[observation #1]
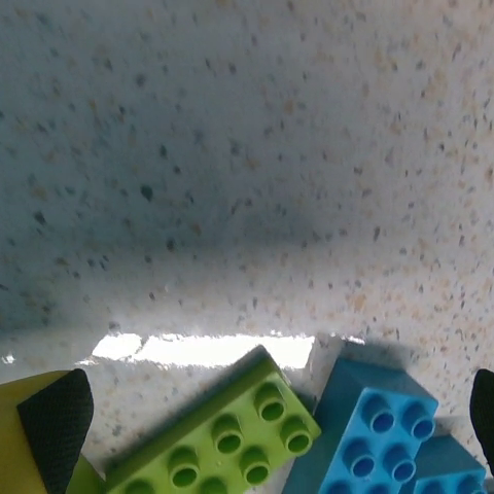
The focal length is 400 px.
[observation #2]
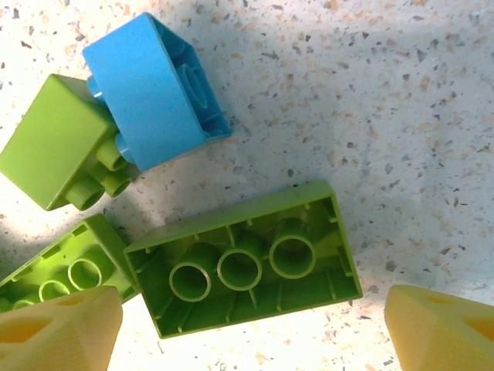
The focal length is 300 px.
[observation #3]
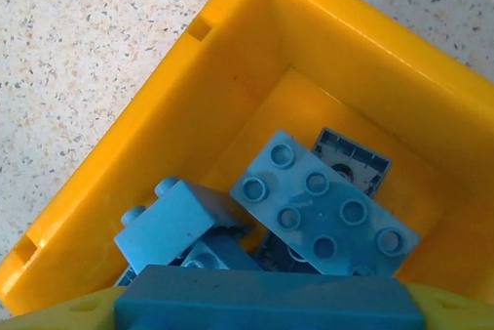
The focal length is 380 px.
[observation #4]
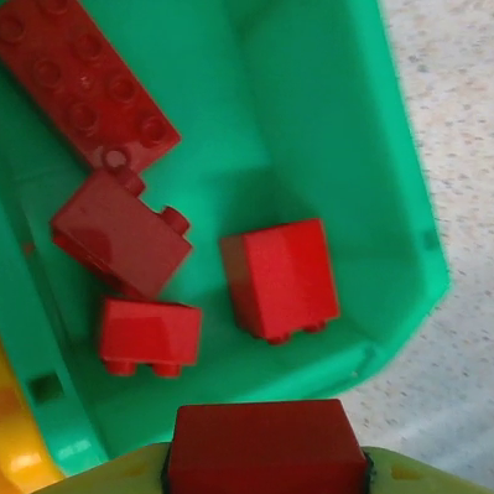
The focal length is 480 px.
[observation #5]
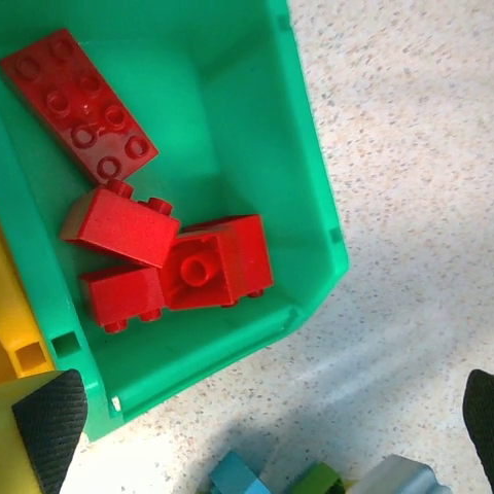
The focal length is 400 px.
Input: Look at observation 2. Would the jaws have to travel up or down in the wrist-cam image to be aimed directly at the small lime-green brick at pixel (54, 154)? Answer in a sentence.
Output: To aim directly at the small lime-green brick at pixel (54, 154), the end effector must shift, in its own camera frame, up.
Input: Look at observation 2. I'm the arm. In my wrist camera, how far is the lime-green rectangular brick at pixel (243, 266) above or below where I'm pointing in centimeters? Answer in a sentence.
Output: Seen from the wrist camera, the lime-green rectangular brick at pixel (243, 266) sits off the gripper axis vertically, at 0.7 cm up.
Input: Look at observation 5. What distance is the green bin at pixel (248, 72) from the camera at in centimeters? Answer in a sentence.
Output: The z-distance from the camera to the green bin at pixel (248, 72) is 17.7 cm.
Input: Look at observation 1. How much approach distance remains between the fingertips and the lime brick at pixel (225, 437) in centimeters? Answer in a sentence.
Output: Ignoring sideways offset, the lime brick at pixel (225, 437) is ahead of the fingertips along the gripper's axis by 1.5 cm.
